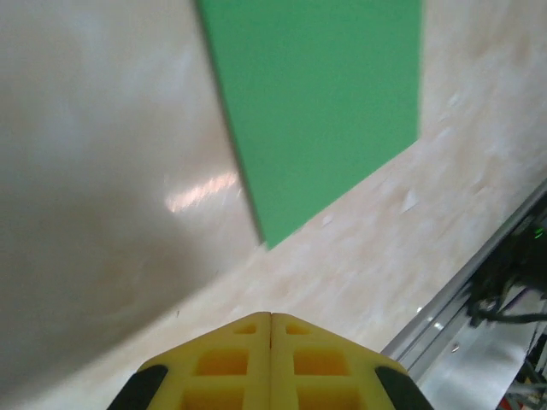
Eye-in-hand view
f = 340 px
1. Find the distance between point 166,292 and the camera. Measure in centimetres. No need to be exact. Return JSON.
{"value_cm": 10}
2. How far off is point 108,20 from whoever took this picture, in centimetres? No need to be exact. Return JSON.
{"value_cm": 7}
3. Give the depth of point 100,283 relative to the camera. Measure in centimetres. No need to be exact. Return JSON.
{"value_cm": 8}
4. Please report the distance between the lens and point 470,212. Measure in centimetres. No need to be exact. Return JSON.
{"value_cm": 24}
5. Work out how far point 395,16 is from the camera's viewpoint. Measure in centimetres. No need to be exact. Return JSON.
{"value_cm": 12}
6. Are the camera and point 311,322 less than 7 centimetres apart? Return JSON.
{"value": false}
7. Taking depth into account, what's the distance between point 395,16 and point 311,322, in centimetres? No need to be exact. Return JSON.
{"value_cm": 13}
8. Tell me the distance between the camera and point 67,329. Measure in centimetres. No need to be exact. Return JSON.
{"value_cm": 8}
